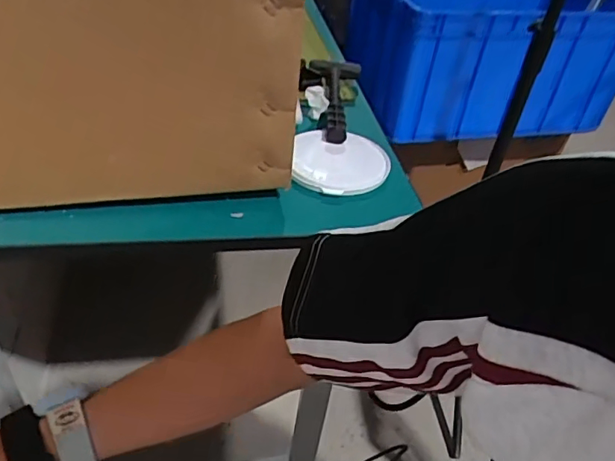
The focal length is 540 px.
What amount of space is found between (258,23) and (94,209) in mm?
245

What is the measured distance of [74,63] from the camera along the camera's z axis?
438 mm

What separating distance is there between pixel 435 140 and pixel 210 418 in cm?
113.2

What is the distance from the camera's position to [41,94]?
0.463 meters

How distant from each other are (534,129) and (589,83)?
0.164 metres

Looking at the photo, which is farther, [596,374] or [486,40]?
[486,40]

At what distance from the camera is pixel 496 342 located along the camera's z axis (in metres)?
0.236

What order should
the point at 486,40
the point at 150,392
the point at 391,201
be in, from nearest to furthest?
the point at 150,392, the point at 391,201, the point at 486,40

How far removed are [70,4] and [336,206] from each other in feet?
1.044

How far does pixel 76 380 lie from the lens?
125.0 centimetres

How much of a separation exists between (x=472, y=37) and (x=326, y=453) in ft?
3.226

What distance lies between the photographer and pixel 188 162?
52.5 cm

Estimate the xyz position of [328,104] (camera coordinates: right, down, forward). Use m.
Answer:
(0.029, -0.175, 0.747)

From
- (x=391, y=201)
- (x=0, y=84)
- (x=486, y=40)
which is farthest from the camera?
(x=486, y=40)

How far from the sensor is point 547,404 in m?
0.230

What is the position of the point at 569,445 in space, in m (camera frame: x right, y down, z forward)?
(0.104, 0.086, 0.213)

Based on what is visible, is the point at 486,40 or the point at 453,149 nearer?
the point at 486,40

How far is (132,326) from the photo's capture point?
1.496 m

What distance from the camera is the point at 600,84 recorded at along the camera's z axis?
132.9cm

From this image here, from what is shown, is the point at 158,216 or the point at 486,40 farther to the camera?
the point at 486,40

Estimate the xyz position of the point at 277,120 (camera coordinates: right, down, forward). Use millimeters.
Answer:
(-29, -105, 511)

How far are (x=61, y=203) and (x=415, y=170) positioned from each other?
1.170m

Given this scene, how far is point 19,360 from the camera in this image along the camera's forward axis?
3.802 ft
